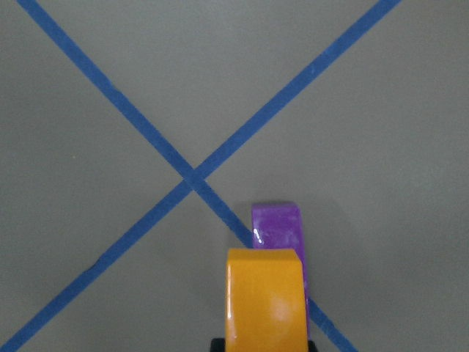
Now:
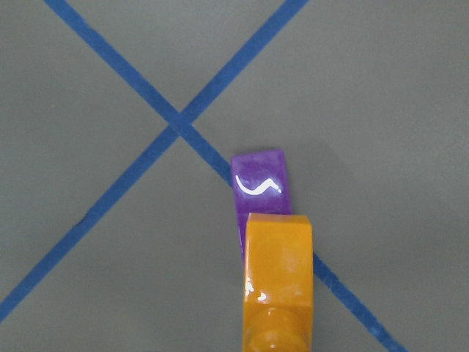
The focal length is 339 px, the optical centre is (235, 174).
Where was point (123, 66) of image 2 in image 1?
[144, 124]
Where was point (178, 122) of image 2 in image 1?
[192, 177]
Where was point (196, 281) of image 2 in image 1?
[201, 327]
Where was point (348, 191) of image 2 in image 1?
[345, 245]
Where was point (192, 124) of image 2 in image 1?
[205, 179]
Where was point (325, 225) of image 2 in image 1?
[324, 276]
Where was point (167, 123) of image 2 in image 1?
[182, 178]
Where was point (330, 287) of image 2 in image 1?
[326, 334]
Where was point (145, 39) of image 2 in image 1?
[166, 101]
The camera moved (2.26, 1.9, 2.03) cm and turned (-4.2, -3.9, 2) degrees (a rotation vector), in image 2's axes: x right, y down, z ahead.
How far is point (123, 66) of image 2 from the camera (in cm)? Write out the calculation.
Same point in image 1: (144, 124)
Lens distortion: small
Corrected for the turn = (144, 124) rotated by (4.2, 3.9, -2) degrees = (165, 102)
Shift in x = 165 - 123 = 42 px
Pixels from centre = 165 - 235 = -70 px
Depth = (focal length * move right - pixels from centre * move ahead) / shift = (339 * 2.26 - (-70) * 2.03) / 42 = (766.14 - (-142.1)) / 42 = 908.24 / 42 = 21.6 cm
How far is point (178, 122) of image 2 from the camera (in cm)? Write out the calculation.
Same point in image 1: (192, 177)
Lens distortion: small
Corrected for the turn = (192, 177) rotated by (4.2, 3.9, -2) degrees = (215, 153)
Shift in x = 215 - 178 = 37 px
Pixels from centre = 215 - 235 = -20 px
Depth = (focal length * move right - pixels from centre * move ahead) / shift = (339 * 2.26 - (-20) * 2.03) / 37 = (766.14 - (-40.6)) / 37 = 806.74 / 37 = 21.8 cm
